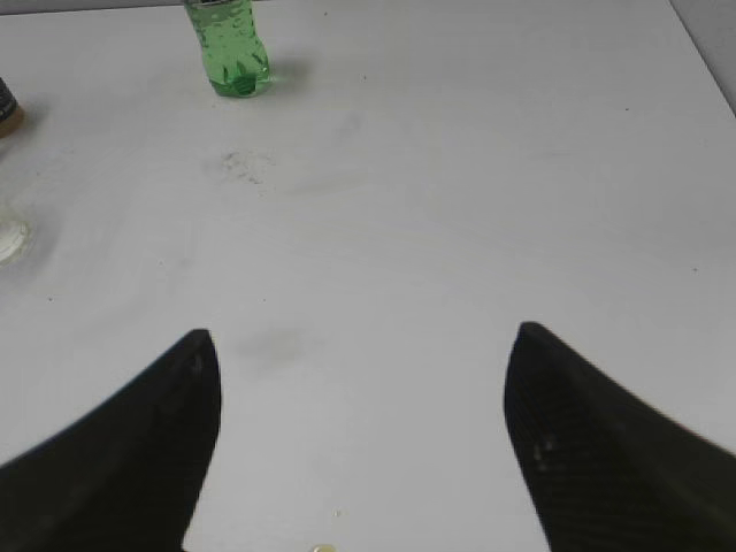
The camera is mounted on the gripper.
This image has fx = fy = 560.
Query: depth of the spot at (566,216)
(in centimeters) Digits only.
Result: 42.8
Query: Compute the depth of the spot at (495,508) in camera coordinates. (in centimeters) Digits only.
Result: 30.9
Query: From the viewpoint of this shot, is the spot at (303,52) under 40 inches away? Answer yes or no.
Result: yes
